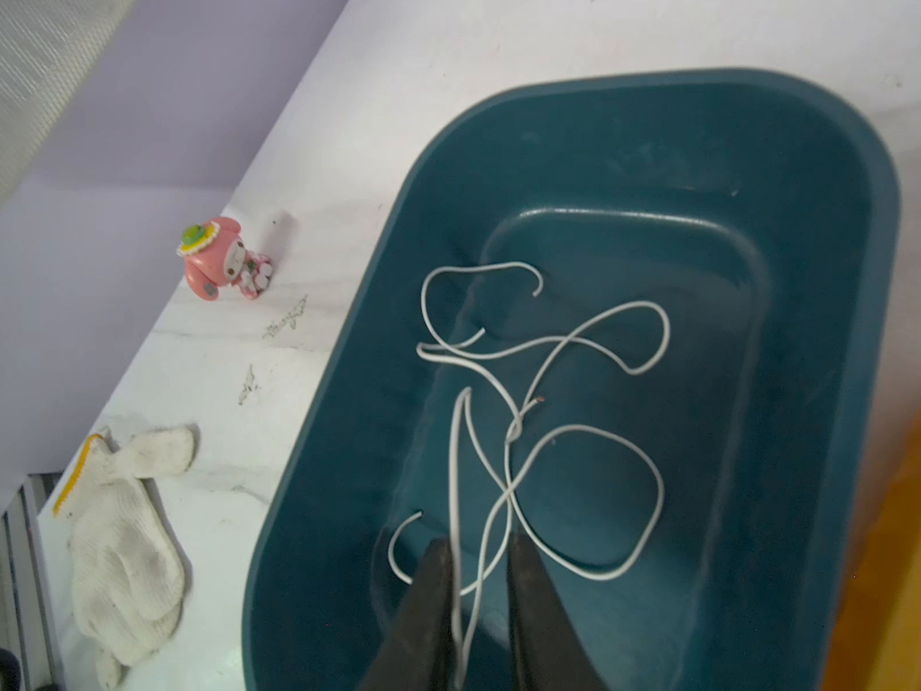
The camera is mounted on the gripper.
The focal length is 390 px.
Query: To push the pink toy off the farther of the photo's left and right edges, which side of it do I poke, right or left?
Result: Left
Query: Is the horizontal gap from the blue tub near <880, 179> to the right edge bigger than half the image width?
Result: No
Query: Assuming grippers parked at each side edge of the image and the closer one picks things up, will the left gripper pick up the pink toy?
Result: Yes
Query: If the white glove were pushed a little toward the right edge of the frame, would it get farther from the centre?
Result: No
